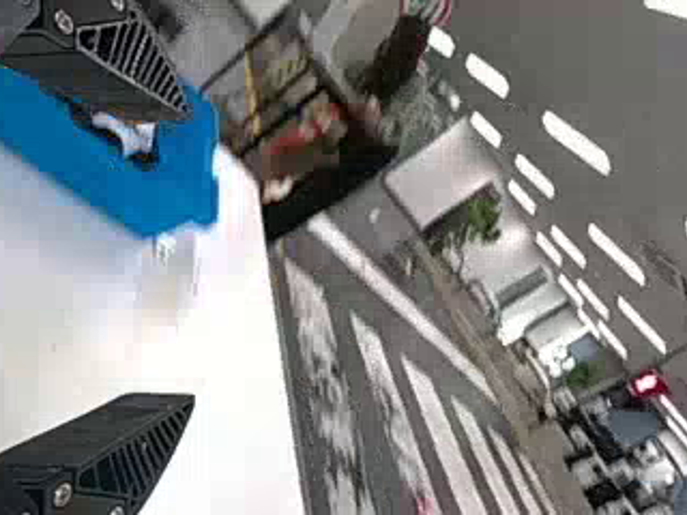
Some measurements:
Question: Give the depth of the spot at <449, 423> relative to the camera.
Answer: Maybe 3.689 metres.

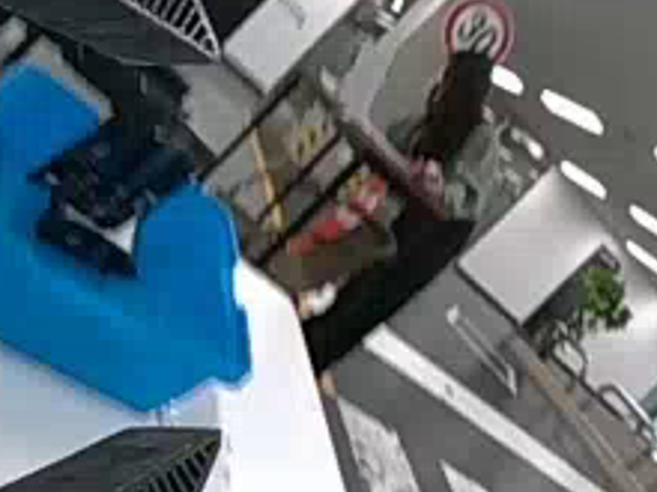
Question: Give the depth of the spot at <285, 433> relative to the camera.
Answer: Maybe 0.613 metres.

